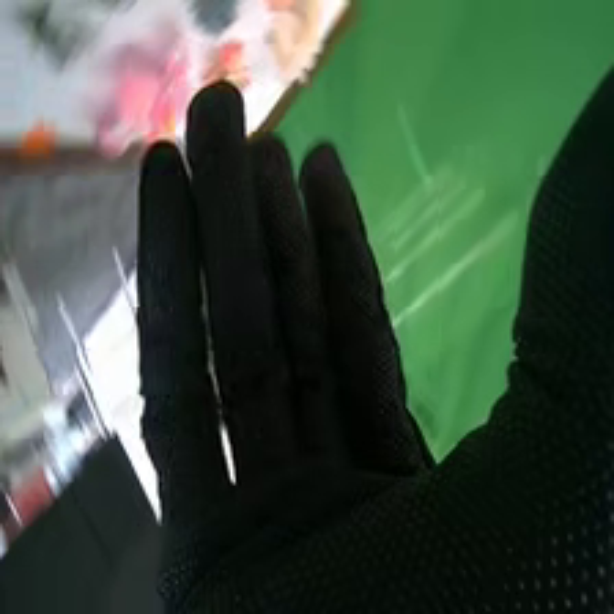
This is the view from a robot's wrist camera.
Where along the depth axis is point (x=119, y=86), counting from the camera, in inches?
approximately 8.9 inches
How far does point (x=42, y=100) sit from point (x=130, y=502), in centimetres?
approximately 65.7 centimetres
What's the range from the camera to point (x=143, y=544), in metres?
approximately 0.701 metres
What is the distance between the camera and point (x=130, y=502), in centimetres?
approximately 70.6 centimetres
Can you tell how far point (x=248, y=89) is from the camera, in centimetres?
approximately 37.4 centimetres
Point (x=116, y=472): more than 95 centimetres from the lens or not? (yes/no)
no
